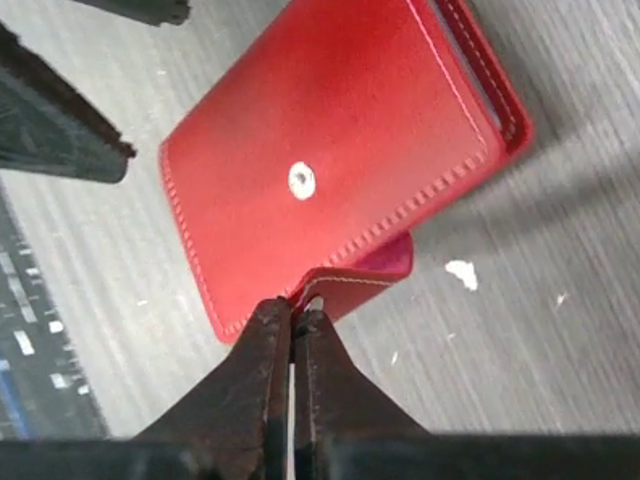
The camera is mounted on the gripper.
Quick one: depth of the spot at (x=474, y=240) (mm)? Number only.
193
From where this photo was taken, how far away is the spot at (x=70, y=149) (mm)? Number only.
160
Now find how far the spot at (x=382, y=235) is from the spot at (x=25, y=107). (in mm) Number only.
85
